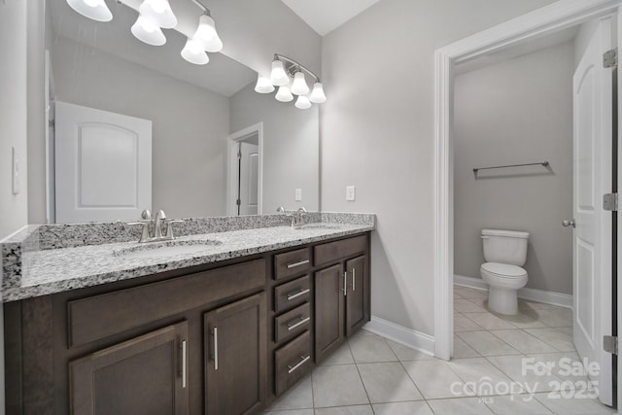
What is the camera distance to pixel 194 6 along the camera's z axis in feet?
4.50

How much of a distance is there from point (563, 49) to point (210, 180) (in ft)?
11.2

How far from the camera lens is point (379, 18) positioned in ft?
6.10

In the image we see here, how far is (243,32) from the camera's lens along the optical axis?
1.63 m

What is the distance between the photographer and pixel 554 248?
244cm

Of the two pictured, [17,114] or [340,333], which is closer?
[17,114]

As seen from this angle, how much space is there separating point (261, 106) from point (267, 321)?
4.66 feet

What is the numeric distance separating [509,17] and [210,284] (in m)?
2.01

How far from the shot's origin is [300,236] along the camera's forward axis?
4.34 ft

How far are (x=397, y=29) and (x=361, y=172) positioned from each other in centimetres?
104

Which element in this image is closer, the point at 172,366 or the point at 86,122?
the point at 172,366

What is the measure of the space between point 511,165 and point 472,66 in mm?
1197

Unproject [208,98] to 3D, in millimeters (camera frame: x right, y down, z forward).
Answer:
(-601, -638, 1448)

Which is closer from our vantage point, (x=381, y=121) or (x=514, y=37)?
(x=514, y=37)

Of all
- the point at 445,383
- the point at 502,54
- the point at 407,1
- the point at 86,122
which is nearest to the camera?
the point at 86,122

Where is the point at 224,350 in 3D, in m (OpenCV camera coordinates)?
(-0.32, 0.53, 0.91)

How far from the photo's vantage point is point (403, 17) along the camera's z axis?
1740mm

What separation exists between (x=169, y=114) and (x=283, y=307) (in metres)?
1.15

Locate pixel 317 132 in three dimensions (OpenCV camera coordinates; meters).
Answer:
(0.06, -0.66, 2.19)

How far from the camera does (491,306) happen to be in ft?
7.41

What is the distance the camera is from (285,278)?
119 cm

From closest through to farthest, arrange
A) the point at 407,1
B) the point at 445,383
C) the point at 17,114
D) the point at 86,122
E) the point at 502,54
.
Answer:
the point at 17,114 → the point at 86,122 → the point at 445,383 → the point at 407,1 → the point at 502,54

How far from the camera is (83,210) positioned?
106 cm
